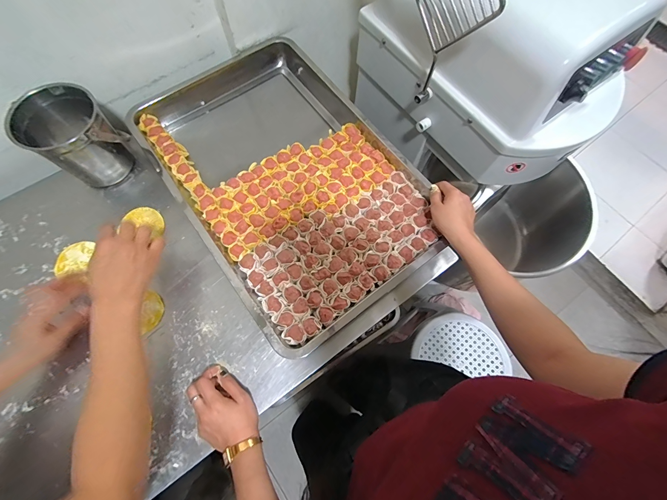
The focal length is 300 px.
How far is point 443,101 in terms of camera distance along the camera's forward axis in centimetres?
61.2

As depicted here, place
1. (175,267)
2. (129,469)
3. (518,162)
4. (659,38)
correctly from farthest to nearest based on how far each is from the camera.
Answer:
(659,38)
(518,162)
(175,267)
(129,469)

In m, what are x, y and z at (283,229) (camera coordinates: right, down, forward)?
(-0.090, -0.037, 0.535)

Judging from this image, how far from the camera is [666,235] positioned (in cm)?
135.1

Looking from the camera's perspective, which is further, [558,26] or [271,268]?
[558,26]

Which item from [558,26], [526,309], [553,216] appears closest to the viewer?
[526,309]

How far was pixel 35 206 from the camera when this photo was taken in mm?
569

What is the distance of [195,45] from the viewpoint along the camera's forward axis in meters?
0.61

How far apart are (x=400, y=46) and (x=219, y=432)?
775 millimetres

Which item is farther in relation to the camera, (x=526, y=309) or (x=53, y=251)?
(x=53, y=251)

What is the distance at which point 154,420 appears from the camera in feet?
1.49

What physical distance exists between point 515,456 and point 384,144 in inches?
20.69

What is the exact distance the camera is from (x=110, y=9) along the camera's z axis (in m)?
0.51

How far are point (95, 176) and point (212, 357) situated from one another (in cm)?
40.9

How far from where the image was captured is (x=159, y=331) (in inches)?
19.52

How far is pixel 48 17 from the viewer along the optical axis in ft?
1.54

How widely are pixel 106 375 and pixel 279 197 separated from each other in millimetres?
360

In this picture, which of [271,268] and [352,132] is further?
[352,132]

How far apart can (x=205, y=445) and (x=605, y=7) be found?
3.478 feet

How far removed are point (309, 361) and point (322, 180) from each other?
32.6cm

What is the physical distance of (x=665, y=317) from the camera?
1.17 meters

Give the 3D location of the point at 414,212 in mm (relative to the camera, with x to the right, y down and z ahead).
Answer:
(149, -69, 556)

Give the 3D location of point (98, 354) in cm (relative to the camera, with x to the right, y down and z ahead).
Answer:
(-27.9, 12.3, 35.5)
